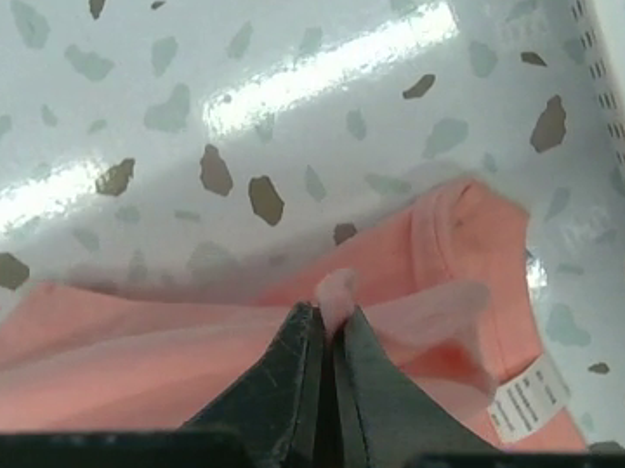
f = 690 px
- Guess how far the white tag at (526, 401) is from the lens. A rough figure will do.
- 280 mm
